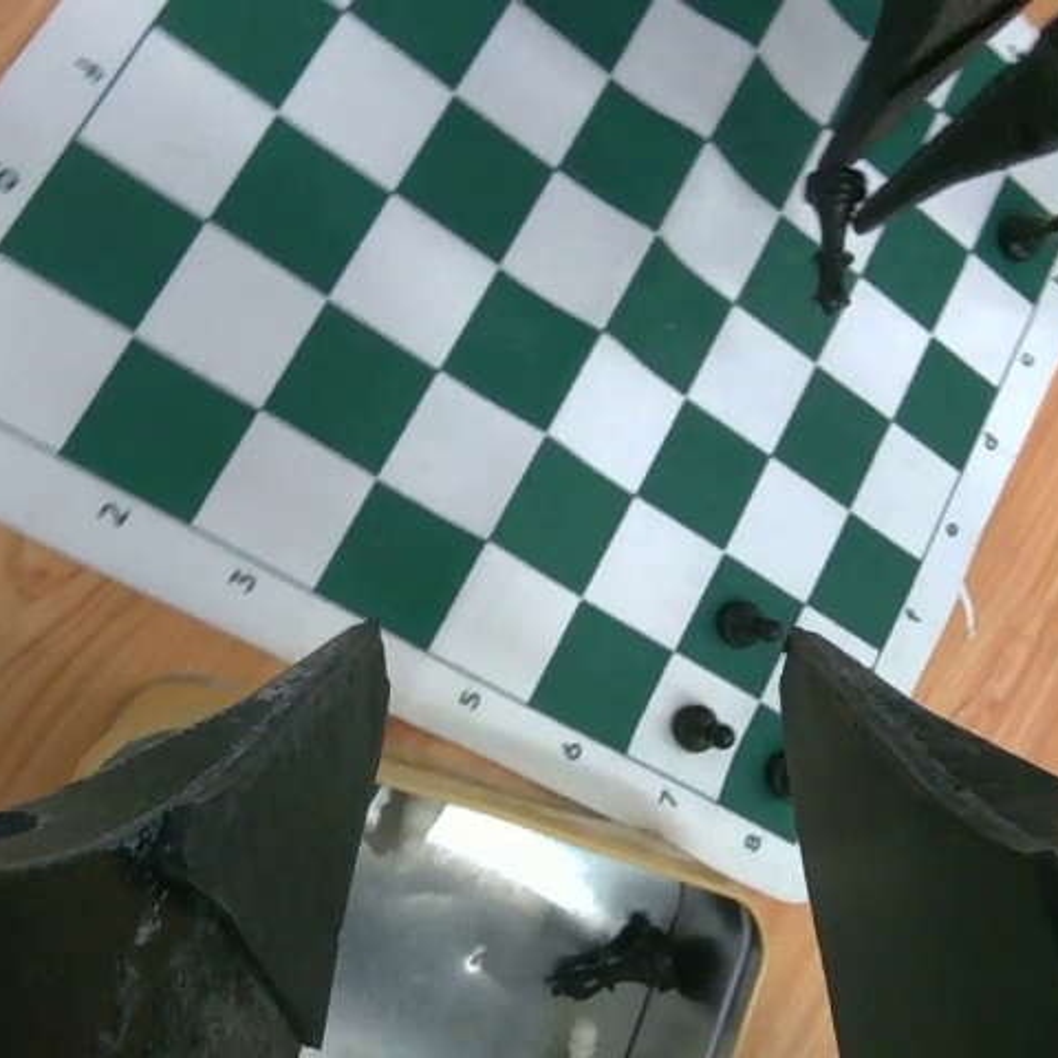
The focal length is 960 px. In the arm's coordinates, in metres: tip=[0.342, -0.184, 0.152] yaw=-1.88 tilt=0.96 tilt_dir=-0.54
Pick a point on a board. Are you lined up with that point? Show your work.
Board: pixel (325, 314)
Going straight down, the gripper lands at: (432, 611)
Gap right in the image: about -0.033 m
Gap up in the image: about 0.084 m
Image right, in the arm's axes = (cos(yaw), sin(yaw)) = (cos(-1.88), sin(-1.88)) = (-0.304, -0.953)
Image up, in the arm's axes = (-sin(yaw), cos(yaw)) = (0.953, -0.304)
Move = gap right * image right + gap up * image up = -0.033 * (-0.304, -0.953) + 0.084 * (0.953, -0.304) = (0.090, 0.006) m
Target = tip + move = (0.342, -0.184) + (0.090, 0.006) = (0.432, -0.178) m
Distance to move = sqrt(0.090^2 + 0.006^2) = 0.090 m
Lined up (within 0.02 m)? 0.090 >= 0.02, so no
